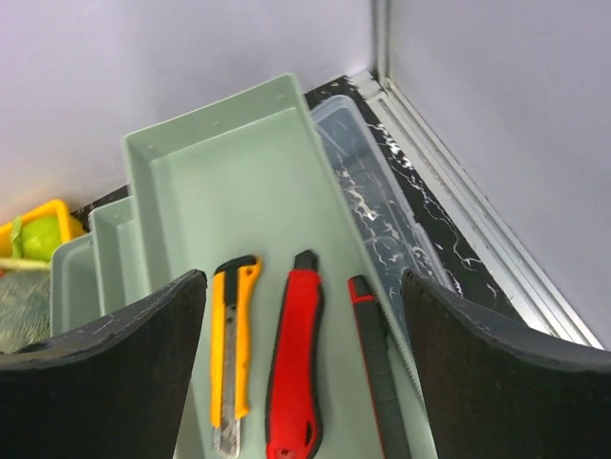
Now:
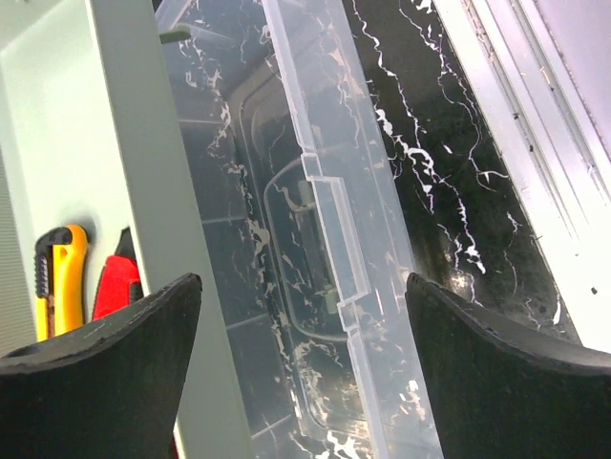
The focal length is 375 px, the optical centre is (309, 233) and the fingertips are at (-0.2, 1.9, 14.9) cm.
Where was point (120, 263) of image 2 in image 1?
[304, 274]
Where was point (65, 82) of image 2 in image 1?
[236, 166]
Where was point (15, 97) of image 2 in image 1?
[182, 176]
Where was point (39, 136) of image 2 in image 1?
[205, 200]
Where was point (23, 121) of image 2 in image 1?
[187, 189]
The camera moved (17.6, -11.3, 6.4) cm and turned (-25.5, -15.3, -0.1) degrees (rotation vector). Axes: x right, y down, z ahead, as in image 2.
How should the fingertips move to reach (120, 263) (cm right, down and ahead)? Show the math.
In image 1: (304, 274)
Lens distortion: small
With the camera's turn undone = (304, 274) rotated by (25.5, 15.3, 0.1) degrees = (411, 99)
Shift in x = 411 - 120 = 291 px
Pixels from centre = 411 - 309 = 102 px
Depth = (focal length · move right - pixels from centre · move ahead) / shift = (375 · 17.6 - 102 · 6.4) / 291 = (6600 - 652.8) / 291 = 5947.2 / 291 = 20.4 cm
Right of the camera = (x - centre x) · depth / focal length = (120 - 309) · 20.4 / 375 = -10.3 cm
Down from the camera = (y - centre y) · depth / focal length = (263 - 233) · 20.4 / 375 = 1.6 cm
From the fingertips = (right, down, depth) - fingertips = (-10.3, 1.6, 20.4) - (-0.2, 1.9, 14.9) = (-10.1, -0.3, 5.5) cm
Would closing now pinch that exact spot? no
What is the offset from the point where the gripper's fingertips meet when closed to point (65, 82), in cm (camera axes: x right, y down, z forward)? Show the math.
In image 1: (236, 166)
Lens distortion: small
With the camera's turn undone = (236, 166) rotated by (25.5, 15.3, 0.1) degrees = (335, -33)
Shift in x = 335 - 65 = 270 px
Pixels from centre = 335 - 309 = 26 px
Depth = (focal length · move right - pixels from centre · move ahead) / shift = (375 · 17.6 - 26 · 6.4) / 270 = (6600 - 166.4) / 270 = 6433.6 / 270 = 23.8 cm
Right of the camera ≈ -15.7 cm
Down from the camera ≈ -9.7 cm
From the fingertips = (right, down, depth) - fingertips = (-15.7, -9.7, 23.8) - (-0.2, 1.9, 14.9) = (-15.5, -11.6, 8.9) cm
Would closing now pinch that exact spot? no
